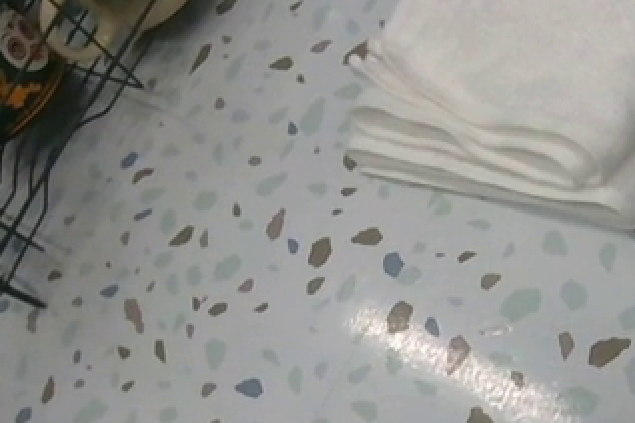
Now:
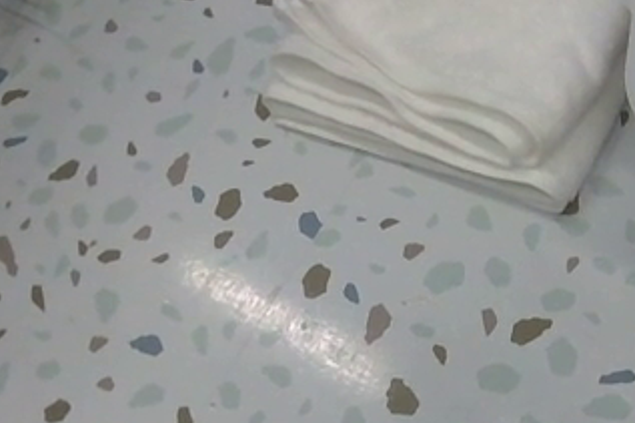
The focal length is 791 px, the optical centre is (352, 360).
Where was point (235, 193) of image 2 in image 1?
[325, 241]
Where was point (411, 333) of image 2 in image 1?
[489, 362]
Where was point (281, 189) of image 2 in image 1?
[366, 233]
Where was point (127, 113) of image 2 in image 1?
[233, 178]
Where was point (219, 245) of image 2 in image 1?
[312, 291]
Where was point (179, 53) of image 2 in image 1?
[276, 118]
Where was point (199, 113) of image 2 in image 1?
[294, 171]
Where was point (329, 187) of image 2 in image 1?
[410, 226]
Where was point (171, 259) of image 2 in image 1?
[270, 307]
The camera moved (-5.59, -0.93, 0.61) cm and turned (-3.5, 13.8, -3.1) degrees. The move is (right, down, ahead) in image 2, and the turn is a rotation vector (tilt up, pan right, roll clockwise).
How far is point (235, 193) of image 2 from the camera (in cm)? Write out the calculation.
In image 1: (325, 241)
Lens distortion: small
With the camera's turn undone = (325, 241) rotated by (3.5, -13.8, 3.1) degrees = (136, 179)
Shift in x = 136 - 235 = -99 px
Pixels from centre = 136 - 352 = -216 px
Depth = (focal length * move right - pixels from centre * move ahead) / shift = (791 * (-5.59) - (-216) * 0.61) / (-99) = (-4421.69 - (-131.76)) / (-99) = -4289.93 / (-99) = 43.3 cm
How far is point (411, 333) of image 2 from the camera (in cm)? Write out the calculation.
In image 1: (489, 362)
Lens distortion: small
With the camera's turn undone = (489, 362) rotated by (3.5, -13.8, 3.1) degrees = (298, 316)
Shift in x = 298 - 411 = -113 px
Pixels from centre = 298 - 352 = -54 px
Depth = (focal length * move right - pixels from centre * move ahead) / shift = (791 * (-5.59) - (-54) * 0.61) / (-113) = (-4421.69 - (-32.94)) / (-113) = -4388.75 / (-113) = 38.8 cm
